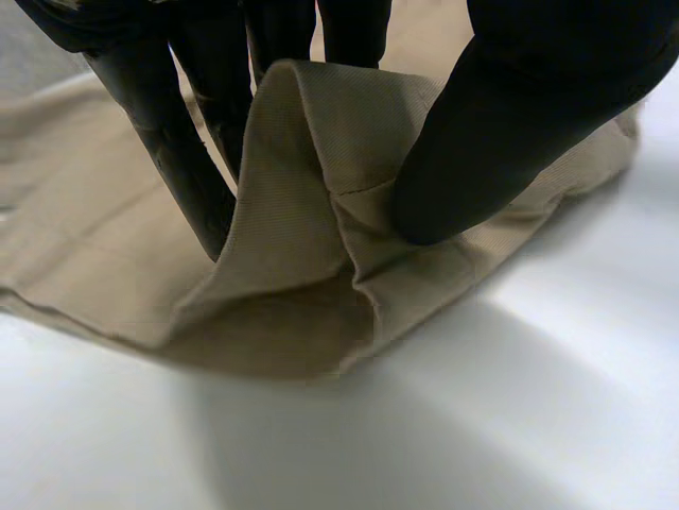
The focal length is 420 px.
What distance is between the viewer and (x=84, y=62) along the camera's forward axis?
0.673 m

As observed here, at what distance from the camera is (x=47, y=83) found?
649 millimetres

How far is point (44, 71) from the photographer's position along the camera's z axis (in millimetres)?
642

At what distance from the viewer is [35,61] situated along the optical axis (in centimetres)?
63.1

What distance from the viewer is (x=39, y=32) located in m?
0.623
